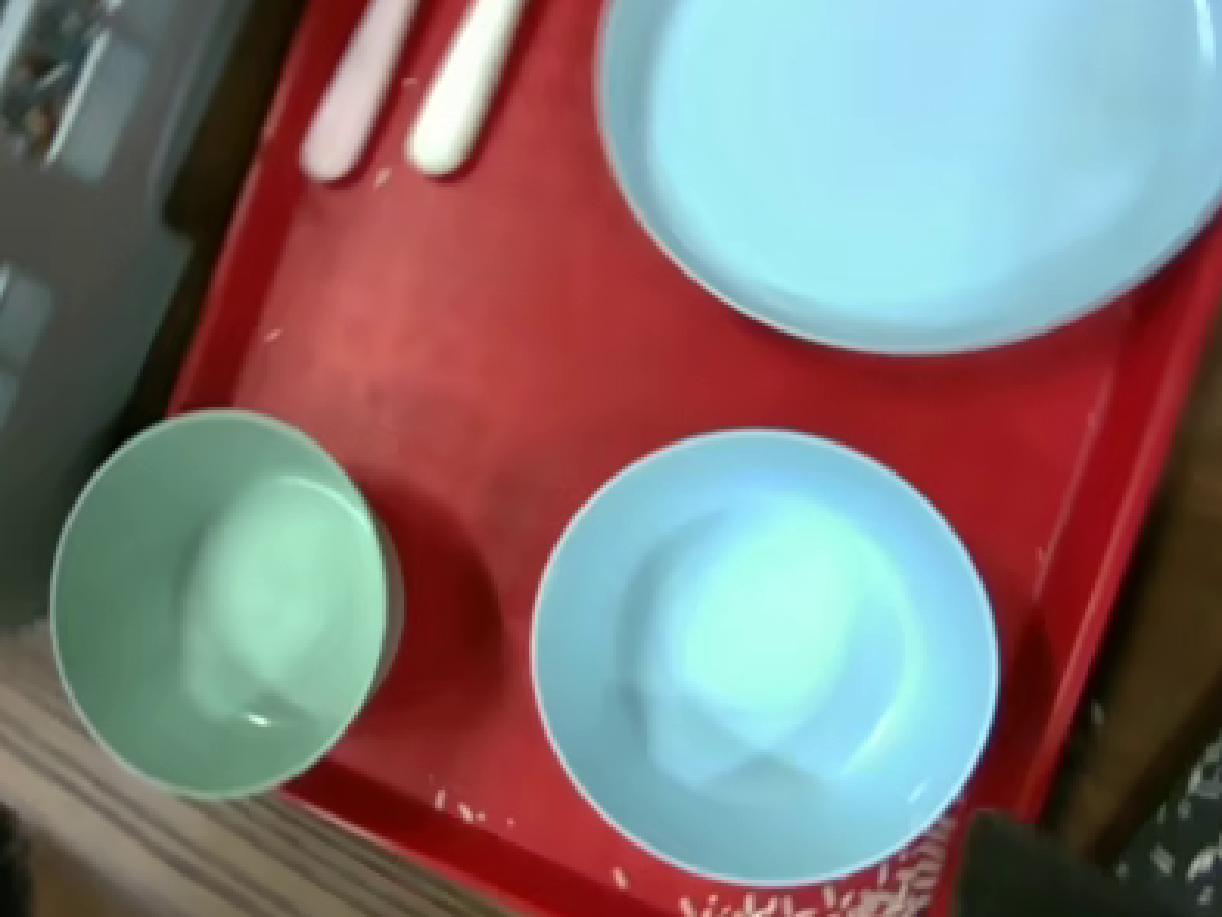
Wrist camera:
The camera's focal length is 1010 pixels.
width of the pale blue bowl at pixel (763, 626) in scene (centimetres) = 11.9
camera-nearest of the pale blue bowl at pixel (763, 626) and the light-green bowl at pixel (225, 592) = pale blue bowl
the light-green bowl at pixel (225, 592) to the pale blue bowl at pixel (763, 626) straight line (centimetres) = 18.5
